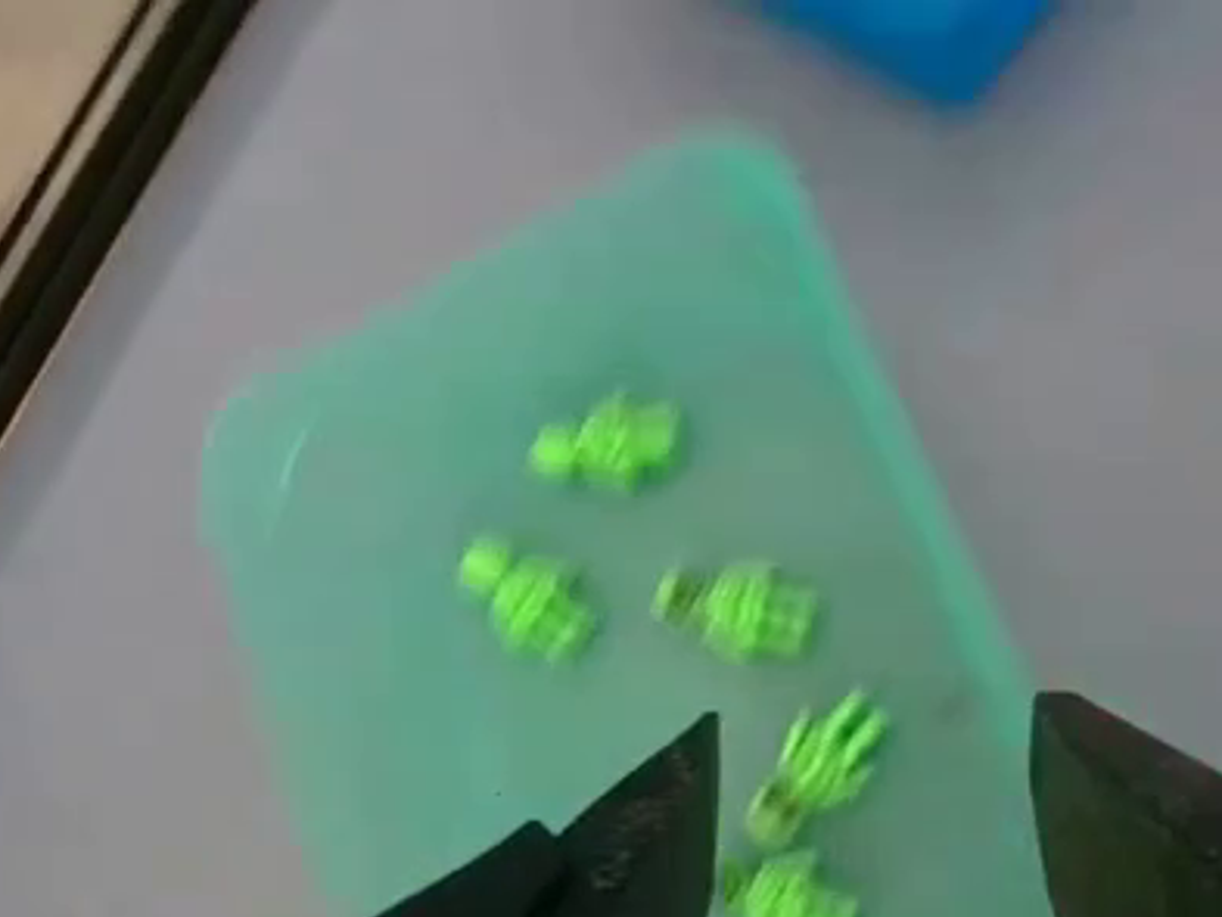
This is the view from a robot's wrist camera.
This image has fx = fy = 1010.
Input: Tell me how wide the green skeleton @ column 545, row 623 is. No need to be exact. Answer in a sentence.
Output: It's about 2 cm across.
